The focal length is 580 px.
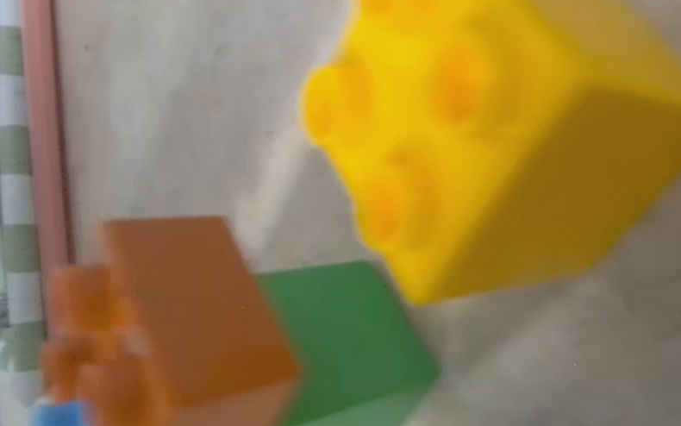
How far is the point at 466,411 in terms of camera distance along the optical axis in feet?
0.367

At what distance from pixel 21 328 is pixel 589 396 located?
0.323 metres

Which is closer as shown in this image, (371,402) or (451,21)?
(451,21)

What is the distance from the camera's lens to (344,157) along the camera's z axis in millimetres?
71

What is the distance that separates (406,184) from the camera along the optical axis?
6.0 centimetres

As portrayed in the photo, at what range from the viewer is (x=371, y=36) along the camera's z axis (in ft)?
0.218

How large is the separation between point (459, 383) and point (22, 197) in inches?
11.72

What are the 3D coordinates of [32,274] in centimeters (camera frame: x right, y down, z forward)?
(-15.6, 3.1, 34.4)

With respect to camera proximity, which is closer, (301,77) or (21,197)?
(301,77)

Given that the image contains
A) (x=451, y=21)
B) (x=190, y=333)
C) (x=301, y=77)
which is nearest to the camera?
(x=451, y=21)

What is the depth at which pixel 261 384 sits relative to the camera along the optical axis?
0.249 ft

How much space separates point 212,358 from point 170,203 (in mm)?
176

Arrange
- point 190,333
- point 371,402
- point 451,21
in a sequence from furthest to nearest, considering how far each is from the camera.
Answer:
point 371,402, point 190,333, point 451,21

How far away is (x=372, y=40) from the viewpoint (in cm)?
6.6

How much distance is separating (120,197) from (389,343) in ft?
0.705

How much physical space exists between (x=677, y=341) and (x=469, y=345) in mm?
43

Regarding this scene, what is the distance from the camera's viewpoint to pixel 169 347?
75mm

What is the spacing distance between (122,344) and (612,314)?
0.227 ft

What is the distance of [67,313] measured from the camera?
0.089m

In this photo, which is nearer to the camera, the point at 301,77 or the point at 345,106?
the point at 345,106

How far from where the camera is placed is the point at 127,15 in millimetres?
274

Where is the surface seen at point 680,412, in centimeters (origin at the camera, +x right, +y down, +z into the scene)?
(4.9, 2.7, 7.5)

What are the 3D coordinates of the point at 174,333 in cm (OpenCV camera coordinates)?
(-1.9, 1.4, 7.7)
